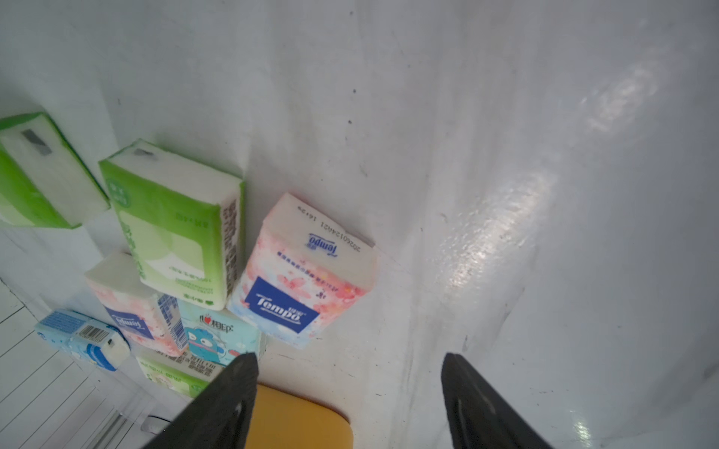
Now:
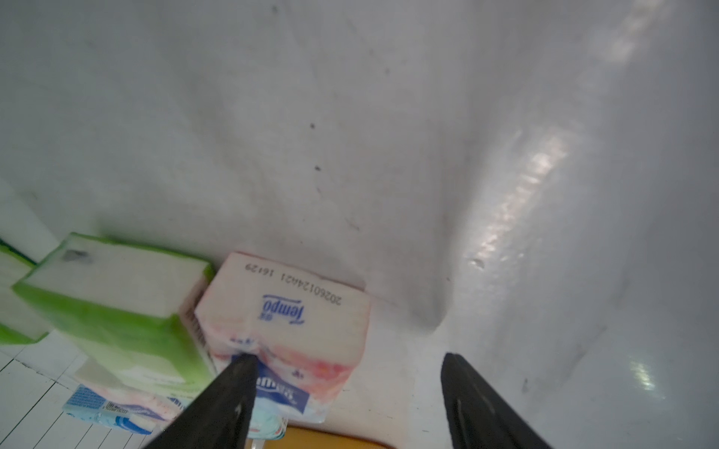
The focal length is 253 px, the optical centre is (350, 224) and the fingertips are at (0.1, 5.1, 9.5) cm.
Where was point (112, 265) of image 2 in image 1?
[172, 165]
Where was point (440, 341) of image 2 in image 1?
[406, 289]
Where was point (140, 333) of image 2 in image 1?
[190, 214]
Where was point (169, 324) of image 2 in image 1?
[212, 211]
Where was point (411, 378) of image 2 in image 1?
[377, 329]
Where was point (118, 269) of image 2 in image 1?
[177, 169]
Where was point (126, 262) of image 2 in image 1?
[182, 166]
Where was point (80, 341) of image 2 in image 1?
[132, 221]
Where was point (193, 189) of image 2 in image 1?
[253, 120]
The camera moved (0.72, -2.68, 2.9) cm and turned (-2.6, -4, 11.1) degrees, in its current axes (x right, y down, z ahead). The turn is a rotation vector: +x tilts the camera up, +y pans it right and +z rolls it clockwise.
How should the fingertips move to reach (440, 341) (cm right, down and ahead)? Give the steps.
Match in image 1: (406, 289)
Lens distortion: small
Without the rotation = (406, 289) rotated by (2.6, 4, -11.1) degrees = (435, 264)
Disparity in y = 264 − 341 = -77 px
Pixels from centre = 264 − 224 = 40 px
Depth = (focal length × move down − pixels from centre × move ahead) ÷ disparity = (253 × (-2.68) − 40 × 2.9) ÷ (-77) = (-678.04 − 116) ÷ (-77) = -794.04 ÷ (-77) = 10.3 cm
Right of the camera ≈ 3.7 cm
Down from the camera ≈ 4.4 cm
From the fingertips = (right, down, depth) − fingertips = (3.7, 4.4, 10.3) − (0.1, 5.1, 9.5) = (3.6, -0.7, 0.8) cm
Is that point where the fingertips would close? maybe
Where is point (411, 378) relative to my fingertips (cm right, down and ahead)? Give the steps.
Match in image 1: (377, 329)
Lens distortion: small
Without the rotation = (377, 329) rotated by (2.6, 4, -11.1) degrees = (413, 308)
Disparity in y = 308 − 378 = -70 px
Pixels from centre = 308 − 224 = 84 px
Depth = (focal length × move down − pixels from centre × move ahead) ÷ disparity = (253 × (-2.68) − 84 × 2.9) ÷ (-70) = (-678.04 − 243.6) ÷ (-70) = -921.64 ÷ (-70) = 13.2 cm
Right of the camera ≈ 3.2 cm
Down from the camera ≈ 7.5 cm
From the fingertips = (right, down, depth) − fingertips = (3.2, 7.5, 13.2) − (0.1, 5.1, 9.5) = (3.1, 2.4, 3.7) cm
Is that point where the fingertips would close? no
